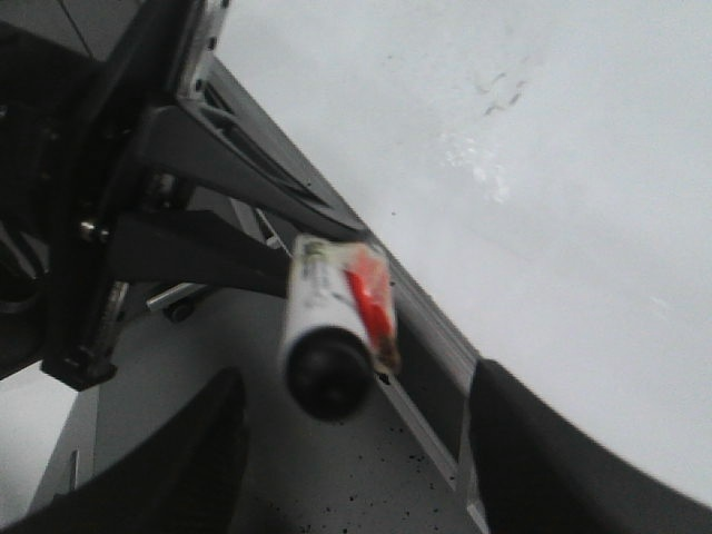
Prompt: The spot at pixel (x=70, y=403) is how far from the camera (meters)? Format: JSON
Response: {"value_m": 0.411}

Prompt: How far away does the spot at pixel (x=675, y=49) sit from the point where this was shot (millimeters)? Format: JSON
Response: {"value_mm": 216}

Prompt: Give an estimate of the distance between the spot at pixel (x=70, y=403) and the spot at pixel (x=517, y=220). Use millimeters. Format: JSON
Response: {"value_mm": 353}

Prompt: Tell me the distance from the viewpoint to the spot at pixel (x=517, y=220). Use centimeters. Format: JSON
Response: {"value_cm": 25.3}

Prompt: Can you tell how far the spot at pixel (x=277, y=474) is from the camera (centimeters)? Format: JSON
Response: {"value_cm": 111.7}

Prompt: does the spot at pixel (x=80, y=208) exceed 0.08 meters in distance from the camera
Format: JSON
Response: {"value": true}

